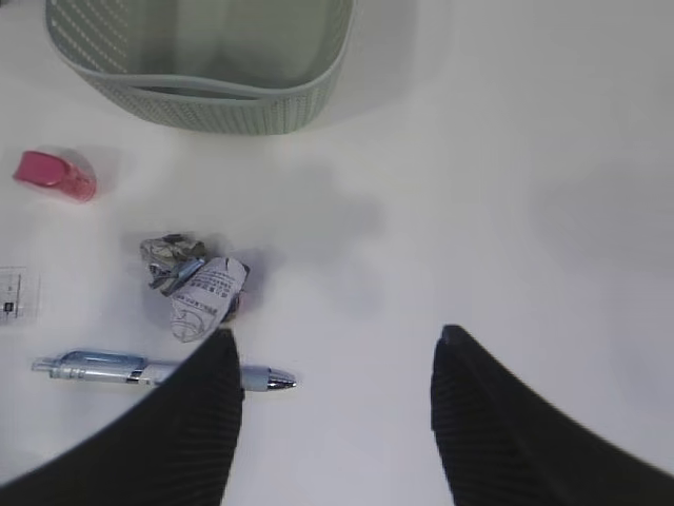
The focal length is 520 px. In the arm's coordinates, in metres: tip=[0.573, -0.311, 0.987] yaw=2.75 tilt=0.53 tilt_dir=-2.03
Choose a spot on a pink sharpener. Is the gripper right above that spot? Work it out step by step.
Pink sharpener: pixel (40, 169)
Where the gripper would land: (315, 306)
Error right in the picture: about -0.154 m
Error up in the picture: about 0.079 m
Picture right, in the arm's axes = (cos(yaw), sin(yaw)) = (cos(2.75), sin(2.75)) = (-0.924, 0.382)
Picture up, in the arm's axes = (-sin(yaw), cos(yaw)) = (-0.382, -0.924)
Move = error right * picture right + error up * picture up = -0.154 * (-0.924, 0.382) + 0.079 * (-0.382, -0.924) = (0.112, -0.132) m
Target = tip + move = (0.573, -0.311) + (0.112, -0.132) = (0.685, -0.443) m
Length of the move = sqrt(0.112^2 + (-0.132)^2) = 0.173 m
Lined up (within 0.02 m)? 0.173 >= 0.02, so no
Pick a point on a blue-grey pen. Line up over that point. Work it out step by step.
Blue-grey pen: pixel (80, 364)
Where the gripper would land: (315, 306)
Error right in the picture: about -0.134 m
Error up in the picture: about -0.030 m
Picture right, in the arm's axes = (cos(yaw), sin(yaw)) = (cos(2.75), sin(2.75)) = (-0.924, 0.382)
Picture up, in the arm's axes = (-sin(yaw), cos(yaw)) = (-0.382, -0.924)
Move = error right * picture right + error up * picture up = -0.134 * (-0.924, 0.382) + (-0.030) * (-0.382, -0.924) = (0.135, -0.023) m
Target = tip + move = (0.573, -0.311) + (0.135, -0.023) = (0.708, -0.334) m
Length of the move = sqrt(0.135^2 + (-0.023)^2) = 0.137 m
Lined up before moving (within 0.02 m)? 0.137 >= 0.02, so no
